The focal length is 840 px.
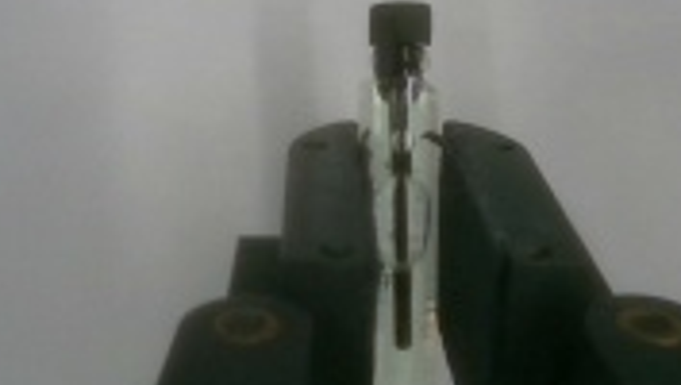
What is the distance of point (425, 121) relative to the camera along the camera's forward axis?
9.2 centimetres

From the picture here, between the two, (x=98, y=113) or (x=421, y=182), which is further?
(x=98, y=113)

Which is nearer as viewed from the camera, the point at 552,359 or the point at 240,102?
the point at 552,359

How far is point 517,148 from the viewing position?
0.095 m

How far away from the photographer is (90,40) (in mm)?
135

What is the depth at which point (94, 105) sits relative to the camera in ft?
0.443

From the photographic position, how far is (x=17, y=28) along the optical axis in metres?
0.134

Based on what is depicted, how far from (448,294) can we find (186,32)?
0.232 ft

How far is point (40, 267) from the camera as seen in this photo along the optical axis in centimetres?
13.4

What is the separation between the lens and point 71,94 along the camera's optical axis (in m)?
0.135

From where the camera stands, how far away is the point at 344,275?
73mm

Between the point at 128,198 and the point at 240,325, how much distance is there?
7.1 cm

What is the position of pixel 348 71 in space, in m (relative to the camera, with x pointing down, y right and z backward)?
(-0.020, 0.001, -0.140)

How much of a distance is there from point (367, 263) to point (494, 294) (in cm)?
1.2

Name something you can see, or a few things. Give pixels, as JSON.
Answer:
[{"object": "small clear glass vial", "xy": [402, 198]}]

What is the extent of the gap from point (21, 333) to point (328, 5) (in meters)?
0.073

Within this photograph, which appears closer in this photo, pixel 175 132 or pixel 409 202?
pixel 409 202

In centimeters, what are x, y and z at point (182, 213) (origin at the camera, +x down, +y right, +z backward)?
(0.3, -2.6, -13.6)
